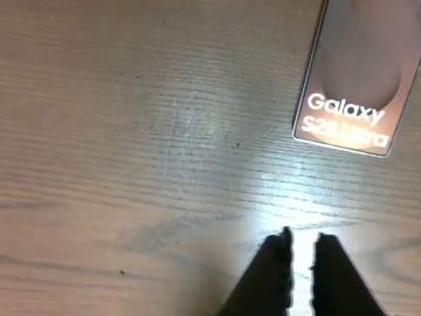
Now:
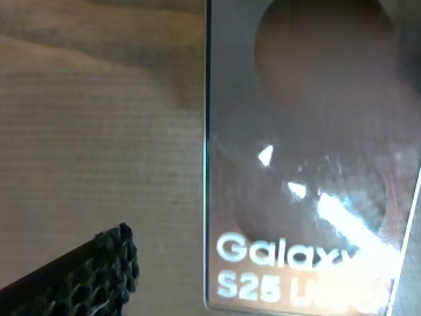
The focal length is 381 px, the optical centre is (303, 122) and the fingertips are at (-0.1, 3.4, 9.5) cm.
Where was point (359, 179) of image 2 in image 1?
[390, 70]
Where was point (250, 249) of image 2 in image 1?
[326, 103]
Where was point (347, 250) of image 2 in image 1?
[375, 109]
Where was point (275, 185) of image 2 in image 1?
[347, 68]
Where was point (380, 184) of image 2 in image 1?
[399, 73]
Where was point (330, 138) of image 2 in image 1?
[379, 47]
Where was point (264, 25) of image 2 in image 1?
out of view
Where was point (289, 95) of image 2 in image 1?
[364, 21]
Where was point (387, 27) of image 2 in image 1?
out of view
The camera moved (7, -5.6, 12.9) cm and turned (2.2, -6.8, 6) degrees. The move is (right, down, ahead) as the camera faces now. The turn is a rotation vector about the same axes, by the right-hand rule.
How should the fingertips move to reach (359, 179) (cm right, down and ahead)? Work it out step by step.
Same point in image 1: (390, 70)
Lens distortion: small
Corrected for the turn = (390, 70) rotated by (-2.2, 6.8, -6) degrees = (433, 72)
Parallax in y = 72 − 179 = -107 px
Pixels from centre = 72 − 122 = -50 px
Depth = (focal length × move down − pixels from centre × move ahead) ÷ parallax = (381 × (-5.6) − (-50) × 12.9) ÷ (-107) = (-2133.6 − (-645)) ÷ (-107) = -1488.6 ÷ (-107) = 13.9 cm
Right of the camera = (x − centre x) × depth ÷ focal length = (359 − 303) × 13.9 ÷ 381 = 2.0 cm
Down from the camera = (y − centre y) × depth ÷ focal length = (179 − 122) × 13.9 ÷ 381 = 2.1 cm
Offset = (right, down, depth) − fingertips = (2.0, 2.1, 13.9) − (-0.1, 3.4, 9.5) = (2.1, -1.3, 4.4) cm
Is that point where the fingertips would close? no
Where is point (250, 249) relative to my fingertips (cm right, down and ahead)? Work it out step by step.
Same point in image 1: (326, 103)
Lens distortion: small
Corrected for the turn = (326, 103) rotated by (-2.2, 6.8, -6) degrees = (370, 113)
Parallax in y = 113 − 249 = -136 px
Pixels from centre = 113 − 122 = -9 px
Depth = (focal length × move down − pixels from centre × move ahead) ÷ parallax = (381 × (-5.6) − (-9) × 12.9) ÷ (-136) = (-2133.6 − (-116.1)) ÷ (-136) = -2017.5 ÷ (-136) = 14.8 cm
Right of the camera = (x − centre x) × depth ÷ focal length = (250 − 303) × 14.8 ÷ 381 = -2.1 cm
Down from the camera = (y − centre y) × depth ÷ focal length = (249 − 122) × 14.8 ÷ 381 = 4.9 cm
Offset = (right, down, depth) − fingertips = (-2.1, 4.9, 14.8) − (-0.1, 3.4, 9.5) = (-2.0, 1.5, 5.3) cm
Is that point where the fingertips would close? no
